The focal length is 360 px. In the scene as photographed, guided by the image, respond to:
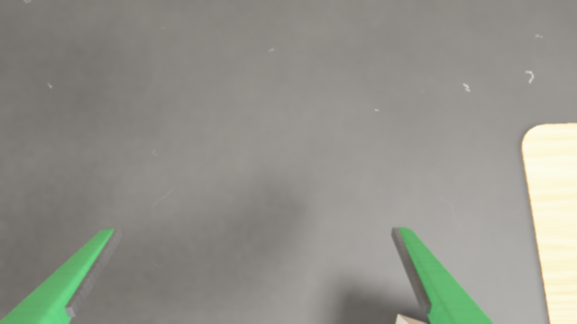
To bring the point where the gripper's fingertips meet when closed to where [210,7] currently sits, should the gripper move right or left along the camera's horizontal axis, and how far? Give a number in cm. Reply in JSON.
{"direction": "left", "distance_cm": 4.1}

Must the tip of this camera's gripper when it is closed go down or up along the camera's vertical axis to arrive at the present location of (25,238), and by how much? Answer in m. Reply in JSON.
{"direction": "down", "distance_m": 0.020}

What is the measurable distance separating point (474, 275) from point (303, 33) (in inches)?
6.93

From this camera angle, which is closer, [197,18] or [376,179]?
[376,179]

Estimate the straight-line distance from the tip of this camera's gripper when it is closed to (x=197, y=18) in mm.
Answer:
170

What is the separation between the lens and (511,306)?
0.193m

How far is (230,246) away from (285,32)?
0.140 m

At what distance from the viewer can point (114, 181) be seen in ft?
0.740

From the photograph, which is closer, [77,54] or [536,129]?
[536,129]

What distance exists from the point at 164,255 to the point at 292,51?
14.8 centimetres

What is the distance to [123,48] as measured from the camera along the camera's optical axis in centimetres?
24.5

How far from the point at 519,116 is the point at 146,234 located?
0.231 metres

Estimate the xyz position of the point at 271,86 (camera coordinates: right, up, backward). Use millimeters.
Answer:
(-11, 48, -230)

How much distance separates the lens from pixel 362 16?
23.6cm

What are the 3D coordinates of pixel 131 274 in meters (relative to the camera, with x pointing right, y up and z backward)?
(-0.092, -0.066, -0.213)

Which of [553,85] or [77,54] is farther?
[77,54]

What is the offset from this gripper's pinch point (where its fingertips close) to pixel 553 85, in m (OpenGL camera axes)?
(0.169, 0.072, -0.077)

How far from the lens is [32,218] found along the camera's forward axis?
225 mm

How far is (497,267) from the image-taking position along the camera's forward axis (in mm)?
197

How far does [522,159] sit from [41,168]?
292 millimetres

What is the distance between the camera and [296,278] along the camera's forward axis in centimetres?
20.5

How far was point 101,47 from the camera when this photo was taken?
0.247 m

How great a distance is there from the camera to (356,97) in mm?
224

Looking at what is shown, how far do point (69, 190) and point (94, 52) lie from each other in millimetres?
94

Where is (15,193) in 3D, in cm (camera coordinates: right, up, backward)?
(-17.2, -2.0, -22.9)
